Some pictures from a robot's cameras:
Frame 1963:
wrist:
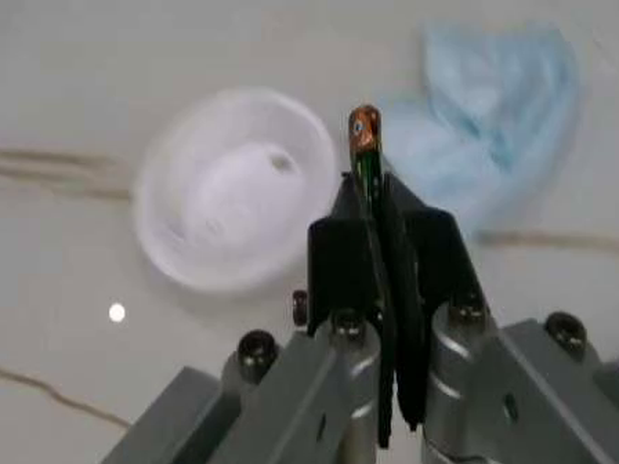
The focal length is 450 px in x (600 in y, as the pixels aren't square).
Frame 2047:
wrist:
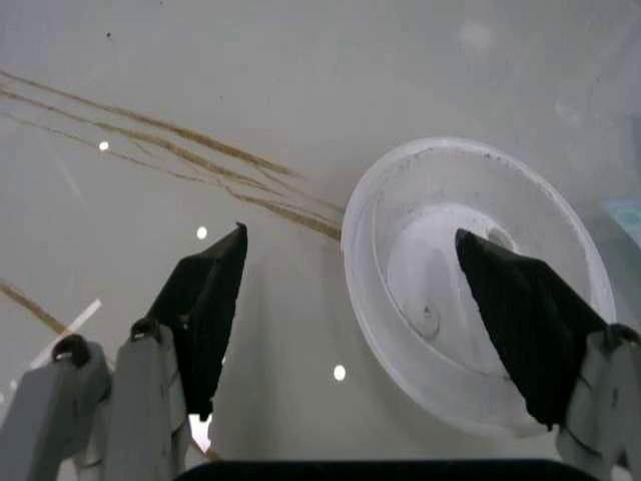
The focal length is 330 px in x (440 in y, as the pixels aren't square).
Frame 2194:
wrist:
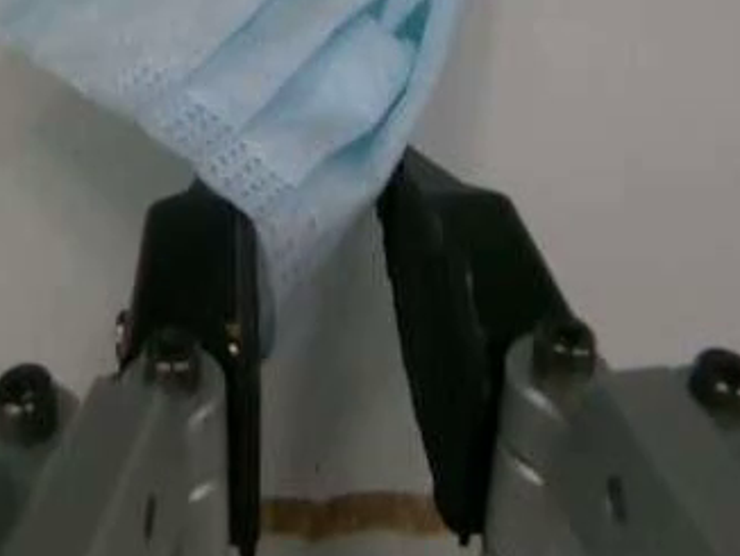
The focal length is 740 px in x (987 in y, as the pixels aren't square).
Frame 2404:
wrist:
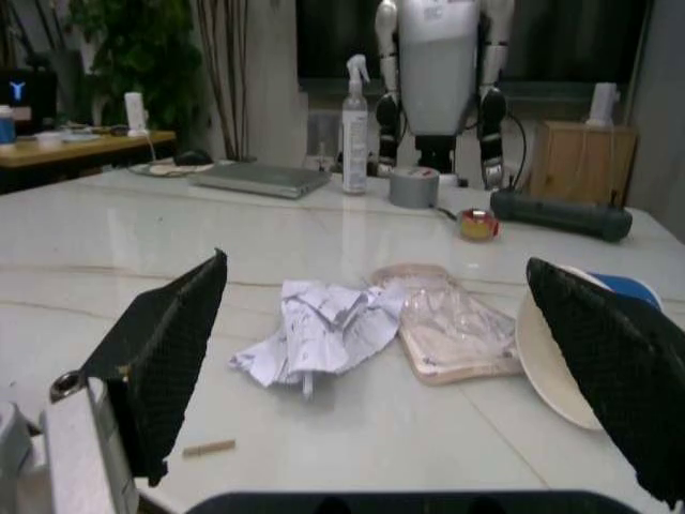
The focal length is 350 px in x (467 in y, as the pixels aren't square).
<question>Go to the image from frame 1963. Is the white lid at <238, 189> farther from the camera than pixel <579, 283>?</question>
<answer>yep</answer>
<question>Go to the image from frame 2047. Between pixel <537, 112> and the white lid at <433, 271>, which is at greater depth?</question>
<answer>pixel <537, 112></answer>
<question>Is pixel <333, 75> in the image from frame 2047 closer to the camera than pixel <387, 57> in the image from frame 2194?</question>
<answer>nope</answer>
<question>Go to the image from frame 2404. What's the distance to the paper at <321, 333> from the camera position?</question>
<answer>about 27.8 centimeters</answer>
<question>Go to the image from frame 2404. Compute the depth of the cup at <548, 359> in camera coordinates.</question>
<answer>about 27.5 centimeters</answer>
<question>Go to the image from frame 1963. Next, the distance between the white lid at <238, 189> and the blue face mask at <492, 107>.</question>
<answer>about 14.1 centimeters</answer>
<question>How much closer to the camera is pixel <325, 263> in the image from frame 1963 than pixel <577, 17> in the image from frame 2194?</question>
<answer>5.8 centimeters</answer>
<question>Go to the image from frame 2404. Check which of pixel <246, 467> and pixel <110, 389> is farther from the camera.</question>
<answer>pixel <246, 467></answer>
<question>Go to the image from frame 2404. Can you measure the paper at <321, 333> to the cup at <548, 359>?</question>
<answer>about 18.2 centimeters</answer>
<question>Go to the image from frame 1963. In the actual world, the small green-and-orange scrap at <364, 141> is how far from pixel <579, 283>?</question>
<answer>about 12.0 centimeters</answer>
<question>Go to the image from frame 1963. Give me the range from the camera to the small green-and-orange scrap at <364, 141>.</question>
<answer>about 13.6 centimeters</answer>
